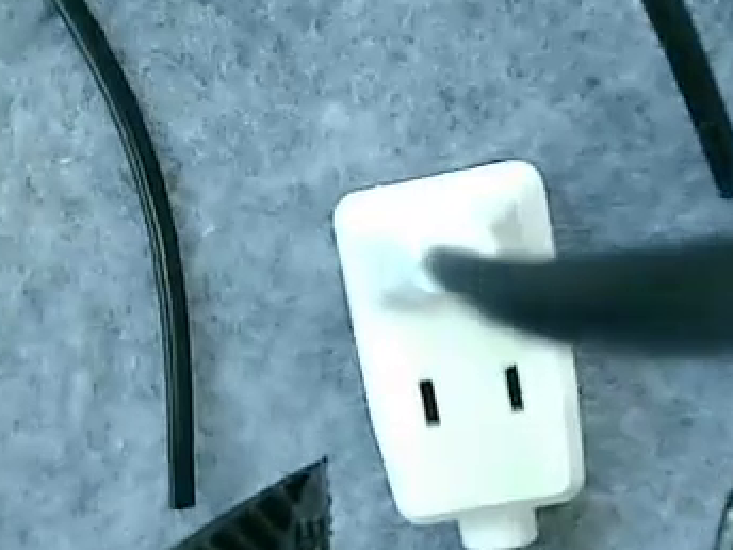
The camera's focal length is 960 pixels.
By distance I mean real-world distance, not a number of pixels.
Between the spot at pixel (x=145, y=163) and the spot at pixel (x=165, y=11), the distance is 2.4 cm.
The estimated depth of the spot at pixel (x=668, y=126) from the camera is 14.2 cm.
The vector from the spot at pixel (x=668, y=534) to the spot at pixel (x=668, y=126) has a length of 6.1 cm.
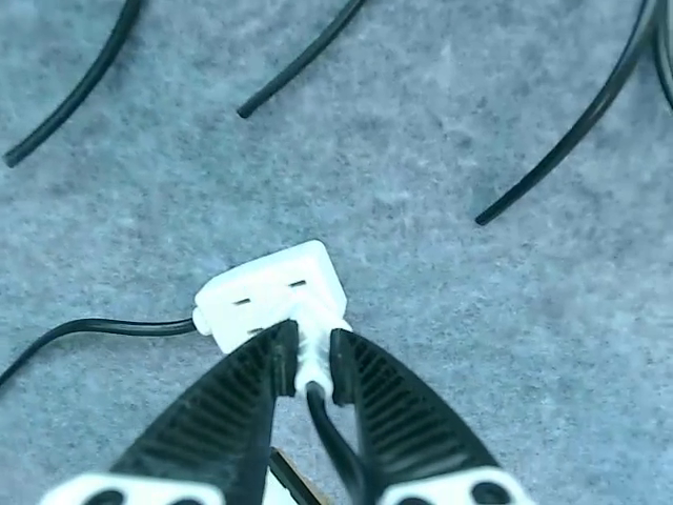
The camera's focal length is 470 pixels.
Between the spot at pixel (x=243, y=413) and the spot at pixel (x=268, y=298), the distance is 7.2 cm.
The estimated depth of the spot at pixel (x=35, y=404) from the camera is 22.1 cm.
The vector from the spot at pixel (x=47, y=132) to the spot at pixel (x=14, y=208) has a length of 3.9 cm.
